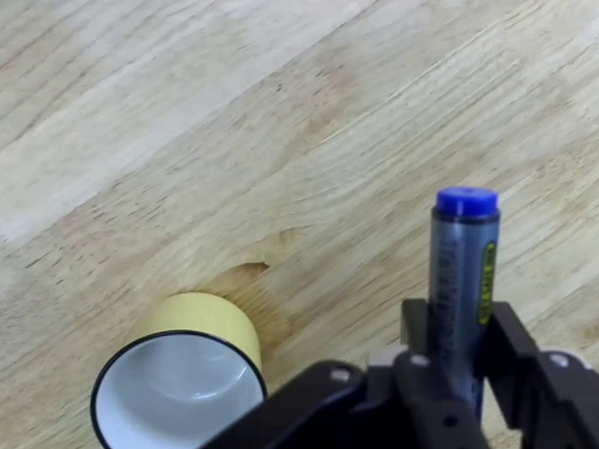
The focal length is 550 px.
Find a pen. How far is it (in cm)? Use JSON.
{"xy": [464, 256], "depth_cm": 14.9}
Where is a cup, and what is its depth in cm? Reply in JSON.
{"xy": [214, 320], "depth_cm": 33.0}
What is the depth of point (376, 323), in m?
0.413
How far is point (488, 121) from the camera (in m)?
0.382
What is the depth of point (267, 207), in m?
0.373
